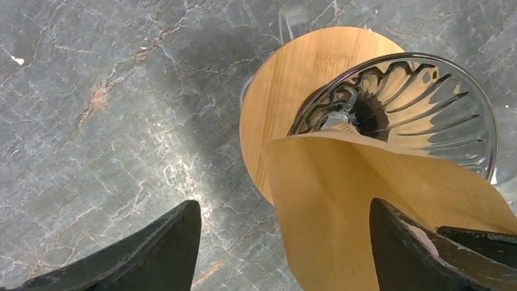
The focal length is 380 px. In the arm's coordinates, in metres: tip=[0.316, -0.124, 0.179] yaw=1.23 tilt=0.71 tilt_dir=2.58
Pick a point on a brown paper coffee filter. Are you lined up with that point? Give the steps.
Brown paper coffee filter: pixel (334, 169)
Where the gripper would land if it went straight down: (280, 202)
Gap right in the picture ≈ 0.024 m
Gap up in the picture ≈ 0.012 m
Picture right, in the arm's axes = (cos(yaw), sin(yaw)) = (cos(1.23), sin(1.23)) = (0.334, 0.942)
Picture up, in the arm's axes = (-sin(yaw), cos(yaw)) = (-0.942, 0.334)
Move = gap right * picture right + gap up * picture up = 0.024 * (0.334, 0.942) + 0.012 * (-0.942, 0.334) = (-0.003, 0.027) m
Target = tip + move = (0.316, -0.124) + (-0.003, 0.027) = (0.313, -0.097) m
Distance to move = sqrt((-0.003)^2 + 0.027^2) = 0.027 m
Lined up (within 0.02 m)? 0.027 >= 0.02, so no
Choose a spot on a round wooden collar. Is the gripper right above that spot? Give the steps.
Round wooden collar: pixel (332, 49)
Where the gripper would land if it went straight down: (280, 202)
Gap right in the picture ≈ 0.041 m
Gap up in the picture ≈ 0.067 m
Picture right, in the arm's axes = (cos(yaw), sin(yaw)) = (cos(1.23), sin(1.23)) = (0.334, 0.942)
Picture up, in the arm's axes = (-sin(yaw), cos(yaw)) = (-0.942, 0.334)
Move = gap right * picture right + gap up * picture up = 0.041 * (0.334, 0.942) + 0.067 * (-0.942, 0.334) = (-0.049, 0.061) m
Target = tip + move = (0.316, -0.124) + (-0.049, 0.061) = (0.267, -0.063) m
Distance to move = sqrt((-0.049)^2 + 0.061^2) = 0.078 m
Lined up (within 0.02 m)? 0.078 >= 0.02, so no
